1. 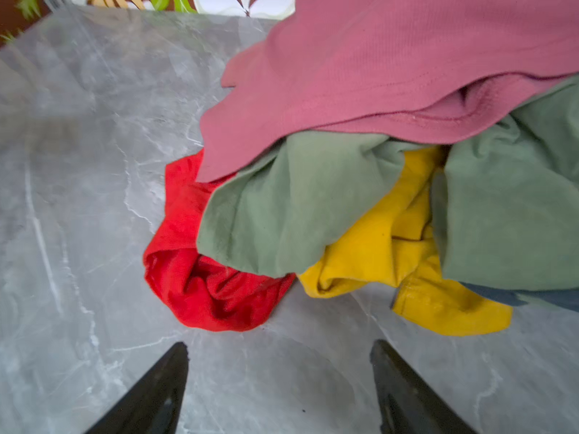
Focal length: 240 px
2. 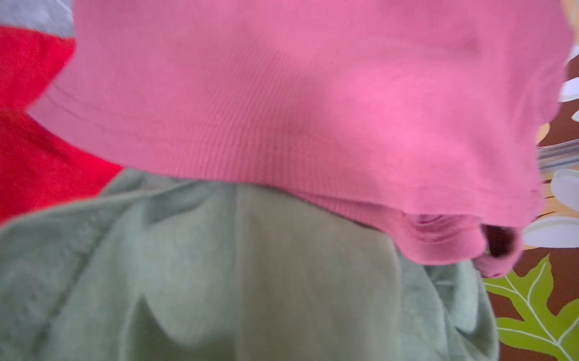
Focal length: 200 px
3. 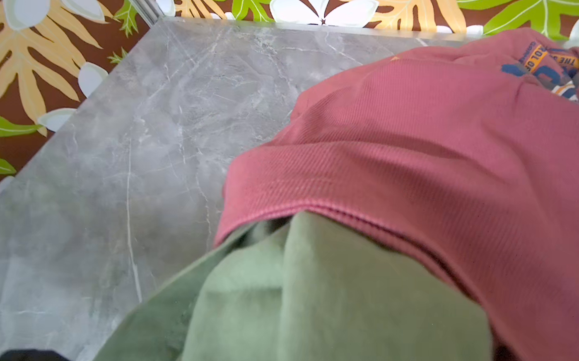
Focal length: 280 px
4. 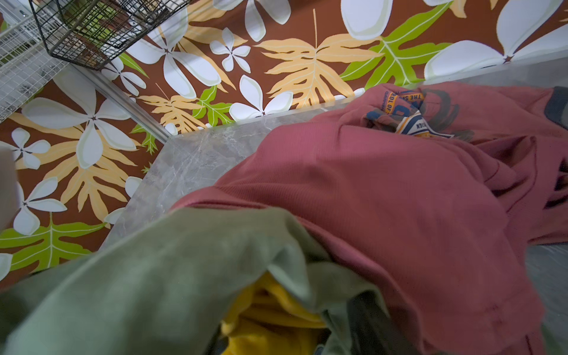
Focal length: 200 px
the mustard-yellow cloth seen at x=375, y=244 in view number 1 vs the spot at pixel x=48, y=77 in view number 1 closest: The mustard-yellow cloth seen at x=375, y=244 in view number 1.
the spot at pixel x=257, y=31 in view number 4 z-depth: 40.8 centimeters.
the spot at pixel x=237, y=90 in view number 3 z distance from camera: 48.7 centimeters.
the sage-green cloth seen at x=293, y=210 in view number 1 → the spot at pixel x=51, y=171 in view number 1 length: 34.7 centimeters.
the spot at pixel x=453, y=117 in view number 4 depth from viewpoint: 28.2 centimeters.
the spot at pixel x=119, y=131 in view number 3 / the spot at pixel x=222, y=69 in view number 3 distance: 21.1 centimeters.
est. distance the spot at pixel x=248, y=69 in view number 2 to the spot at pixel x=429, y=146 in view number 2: 8.6 centimeters.
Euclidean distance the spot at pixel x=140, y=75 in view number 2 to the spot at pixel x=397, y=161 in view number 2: 11.6 centimeters.
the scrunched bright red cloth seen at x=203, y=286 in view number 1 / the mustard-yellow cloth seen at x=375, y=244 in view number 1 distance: 12.2 centimeters.
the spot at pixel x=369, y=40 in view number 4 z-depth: 36.9 centimeters.
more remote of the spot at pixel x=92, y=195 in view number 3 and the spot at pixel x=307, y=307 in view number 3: The spot at pixel x=92, y=195 in view number 3.
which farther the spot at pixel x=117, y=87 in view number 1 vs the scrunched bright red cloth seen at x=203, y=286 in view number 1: The spot at pixel x=117, y=87 in view number 1.
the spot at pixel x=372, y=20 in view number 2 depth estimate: 10.1 centimeters.
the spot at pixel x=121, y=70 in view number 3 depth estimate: 63.8 centimeters.
